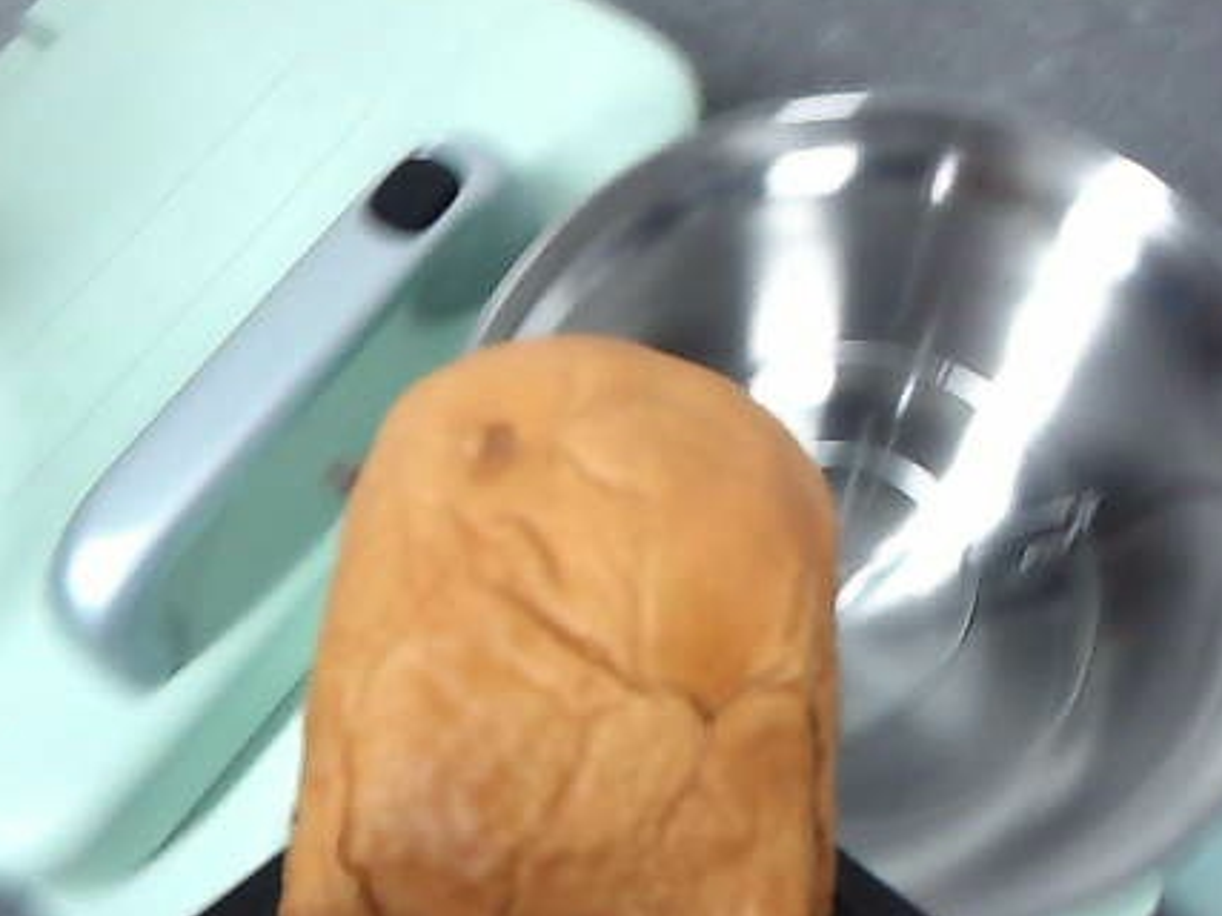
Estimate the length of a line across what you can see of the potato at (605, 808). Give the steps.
True size ≈ 4.4 cm
Edge pixels: (298, 795), (832, 818)
Size in pixels = √((832 - 298)² + (818 - 795)²) = 534 px
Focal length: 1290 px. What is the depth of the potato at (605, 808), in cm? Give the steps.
Distance = focal length · true size / size in pixels = 1290 · 4.4 / 534 = 10.6 cm
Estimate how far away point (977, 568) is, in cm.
26.3
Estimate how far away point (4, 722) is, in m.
0.289
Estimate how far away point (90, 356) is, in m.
0.315
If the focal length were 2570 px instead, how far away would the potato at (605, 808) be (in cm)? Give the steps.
Distance = focal length · true size / size in pixels = 2570 · 4.4 / 534 = 21.2 cm
